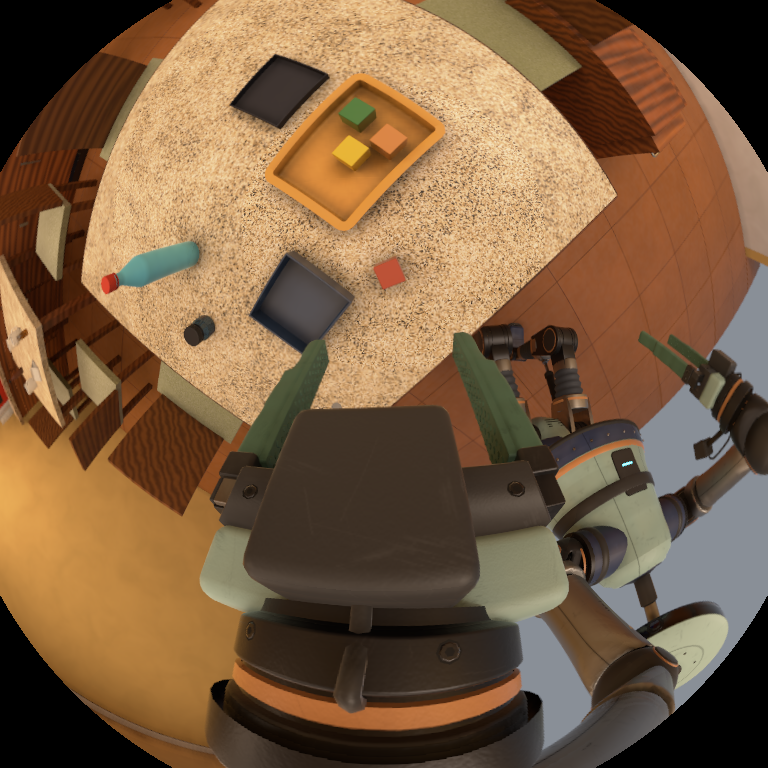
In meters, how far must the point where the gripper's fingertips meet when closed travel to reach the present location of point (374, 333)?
0.330

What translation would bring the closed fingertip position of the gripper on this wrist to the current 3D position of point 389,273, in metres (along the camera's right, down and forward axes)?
(0.005, -0.148, 0.220)

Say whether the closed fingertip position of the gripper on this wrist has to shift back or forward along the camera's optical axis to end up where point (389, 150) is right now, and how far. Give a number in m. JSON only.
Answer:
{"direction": "forward", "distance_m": 0.107}

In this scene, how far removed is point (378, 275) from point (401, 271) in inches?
1.44

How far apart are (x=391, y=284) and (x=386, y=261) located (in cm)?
3.8

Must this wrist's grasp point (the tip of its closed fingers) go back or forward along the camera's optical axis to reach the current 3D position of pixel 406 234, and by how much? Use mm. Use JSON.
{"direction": "forward", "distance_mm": 218}

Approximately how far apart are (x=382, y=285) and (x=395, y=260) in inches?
1.79

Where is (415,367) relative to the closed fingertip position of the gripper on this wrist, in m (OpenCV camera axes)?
(0.060, -0.009, 0.359)

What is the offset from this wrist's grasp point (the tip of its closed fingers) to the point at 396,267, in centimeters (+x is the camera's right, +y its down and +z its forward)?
(1.6, -15.6, 21.4)

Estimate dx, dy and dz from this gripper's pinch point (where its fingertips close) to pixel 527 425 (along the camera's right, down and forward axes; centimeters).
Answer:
(4.9, 3.9, -8.1)

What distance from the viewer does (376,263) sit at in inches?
16.33

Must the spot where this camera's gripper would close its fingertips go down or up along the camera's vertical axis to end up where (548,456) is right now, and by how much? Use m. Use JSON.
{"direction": "down", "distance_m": 0.047}

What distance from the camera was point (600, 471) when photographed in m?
0.377

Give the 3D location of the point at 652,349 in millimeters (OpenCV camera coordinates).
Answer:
(361, -46, 221)

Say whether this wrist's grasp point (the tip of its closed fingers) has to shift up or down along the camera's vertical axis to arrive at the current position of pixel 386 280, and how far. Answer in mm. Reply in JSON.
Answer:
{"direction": "up", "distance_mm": 139}

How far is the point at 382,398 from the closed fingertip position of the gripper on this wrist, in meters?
0.409

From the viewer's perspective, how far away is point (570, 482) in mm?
410

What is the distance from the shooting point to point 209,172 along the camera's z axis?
11.82 inches

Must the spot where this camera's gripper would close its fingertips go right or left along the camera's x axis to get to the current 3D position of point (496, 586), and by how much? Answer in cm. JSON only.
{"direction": "right", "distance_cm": 1.7}

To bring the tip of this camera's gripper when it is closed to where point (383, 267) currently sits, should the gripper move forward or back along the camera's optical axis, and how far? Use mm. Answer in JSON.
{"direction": "forward", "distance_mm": 215}
